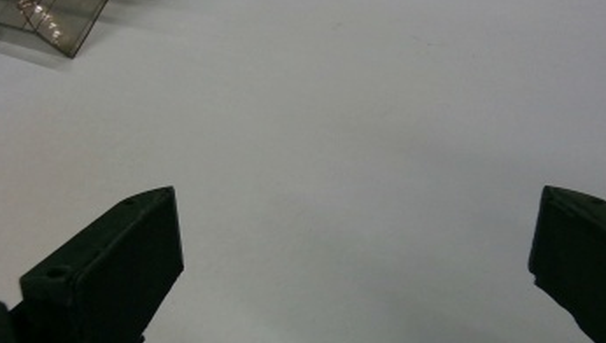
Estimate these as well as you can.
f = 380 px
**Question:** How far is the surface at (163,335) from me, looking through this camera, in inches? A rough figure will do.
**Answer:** 6

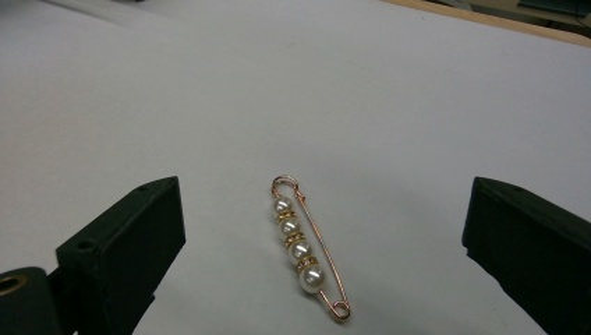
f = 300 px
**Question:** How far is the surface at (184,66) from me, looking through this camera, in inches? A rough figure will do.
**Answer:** 10

